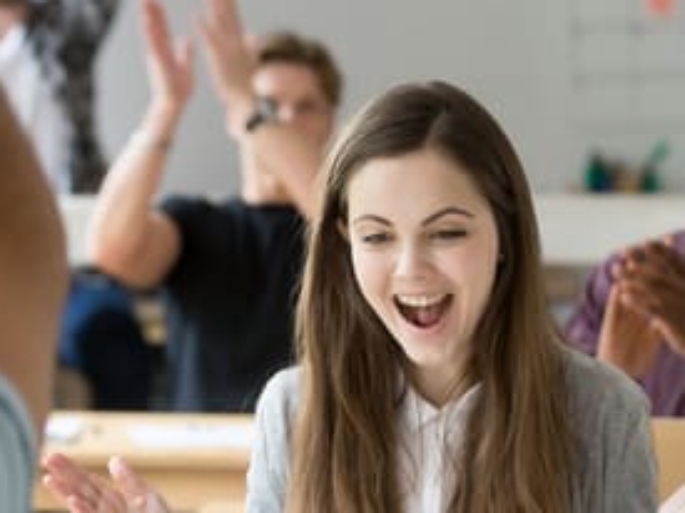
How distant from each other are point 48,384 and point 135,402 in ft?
15.3

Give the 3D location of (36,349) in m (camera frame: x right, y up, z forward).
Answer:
(-0.15, -0.05, 1.09)

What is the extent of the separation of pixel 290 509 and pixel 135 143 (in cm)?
210

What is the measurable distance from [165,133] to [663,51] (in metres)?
2.98

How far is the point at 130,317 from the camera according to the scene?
5.68 meters

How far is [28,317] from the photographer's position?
1.09 metres

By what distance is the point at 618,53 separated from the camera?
7.12 metres

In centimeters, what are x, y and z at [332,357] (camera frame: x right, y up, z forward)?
(-1, -11, 250)

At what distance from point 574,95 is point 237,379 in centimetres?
287

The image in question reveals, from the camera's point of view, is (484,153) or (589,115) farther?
(589,115)

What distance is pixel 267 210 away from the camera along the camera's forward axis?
4501 mm

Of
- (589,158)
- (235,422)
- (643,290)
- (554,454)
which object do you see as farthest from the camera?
(589,158)

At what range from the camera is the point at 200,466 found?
12.7 ft

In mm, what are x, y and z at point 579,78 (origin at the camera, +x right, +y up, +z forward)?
(743, 560, 7137)

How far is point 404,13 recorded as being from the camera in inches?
281

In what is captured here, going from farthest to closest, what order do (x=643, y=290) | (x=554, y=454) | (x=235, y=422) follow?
(x=235, y=422) → (x=643, y=290) → (x=554, y=454)

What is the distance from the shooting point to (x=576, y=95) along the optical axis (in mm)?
7143

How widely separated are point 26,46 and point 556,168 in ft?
6.53

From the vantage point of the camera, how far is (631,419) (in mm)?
2440

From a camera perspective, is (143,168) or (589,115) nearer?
(143,168)

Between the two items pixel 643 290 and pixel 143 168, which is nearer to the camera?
pixel 643 290

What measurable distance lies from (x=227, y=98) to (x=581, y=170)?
2910 mm

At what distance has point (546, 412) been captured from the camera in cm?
240
